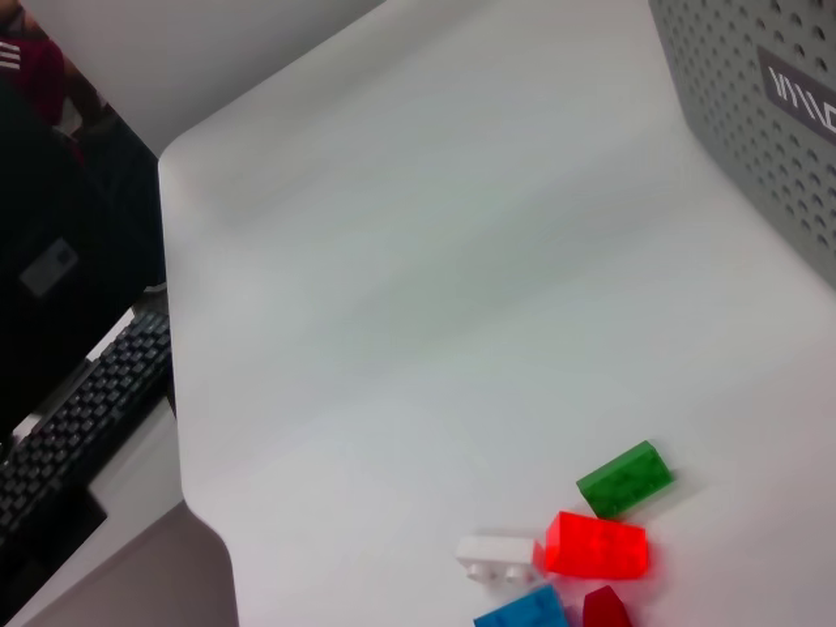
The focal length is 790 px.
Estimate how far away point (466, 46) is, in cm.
56.3
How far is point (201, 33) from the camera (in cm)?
68.5
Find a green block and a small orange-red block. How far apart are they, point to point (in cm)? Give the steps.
Green block: at (636, 473), depth ≈ 29.5 cm
Small orange-red block: at (588, 547), depth ≈ 28.0 cm
Difference in the image plane ≈ 3.1 cm
Depth difference = 29.5 - 28.0 = 1.5 cm
Straight-line distance = sqrt(difference in the image plane^2 + depth difference^2) = sqrt(3.1^2 + 1.5^2) = 3.4 cm
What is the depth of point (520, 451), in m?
0.335
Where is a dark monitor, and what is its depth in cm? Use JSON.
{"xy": [73, 261], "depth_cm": 72.0}
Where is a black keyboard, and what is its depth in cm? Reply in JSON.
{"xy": [47, 512], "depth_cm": 76.5}
